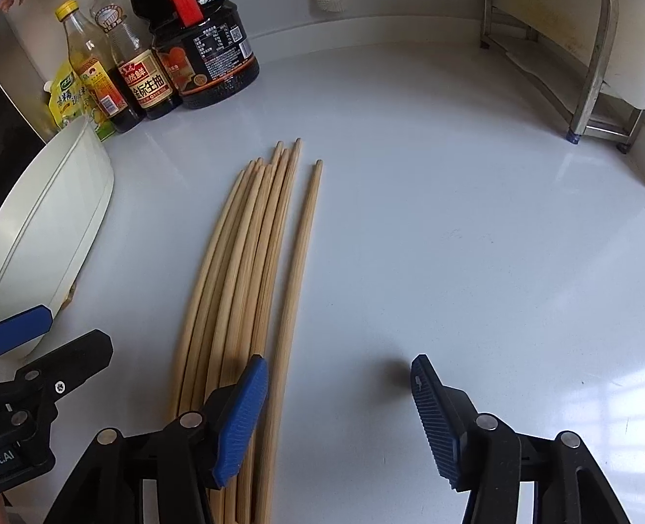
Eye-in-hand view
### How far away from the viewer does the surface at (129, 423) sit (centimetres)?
About 13.0 cm

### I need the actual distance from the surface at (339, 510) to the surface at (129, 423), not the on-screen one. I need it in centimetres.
About 12.7 cm

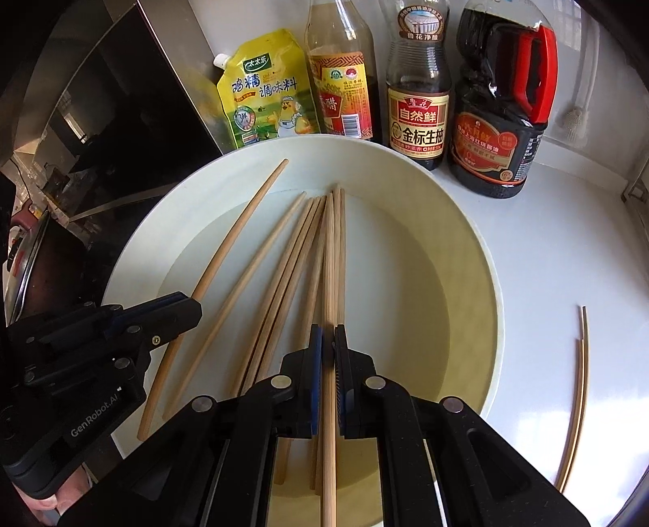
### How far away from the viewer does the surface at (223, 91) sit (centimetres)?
About 23.9 cm

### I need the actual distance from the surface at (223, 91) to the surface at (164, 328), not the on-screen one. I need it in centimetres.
About 30.3 cm

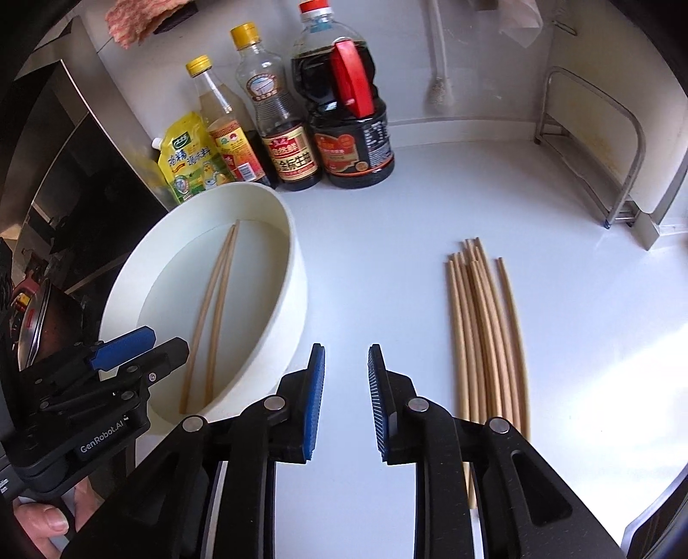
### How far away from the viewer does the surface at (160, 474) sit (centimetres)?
About 4.6 cm

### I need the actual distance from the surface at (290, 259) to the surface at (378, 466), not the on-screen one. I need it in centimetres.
About 17.6 cm

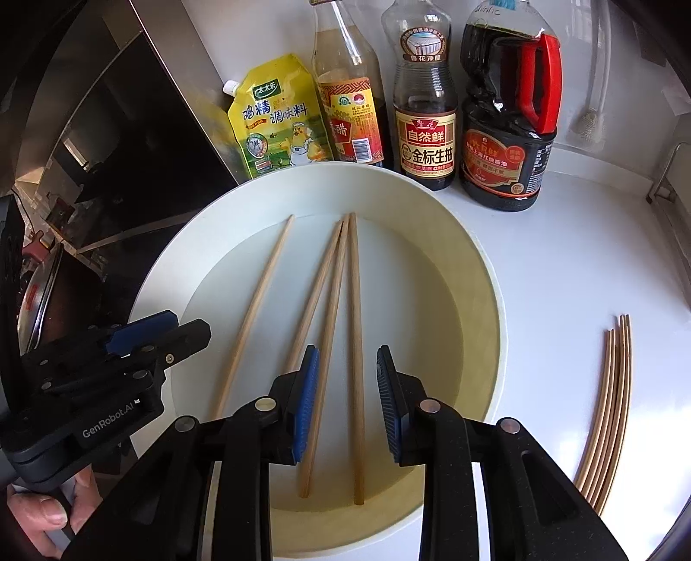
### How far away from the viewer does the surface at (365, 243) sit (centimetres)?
About 22.8 cm

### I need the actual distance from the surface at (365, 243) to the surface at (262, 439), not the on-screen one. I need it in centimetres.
About 18.7 cm

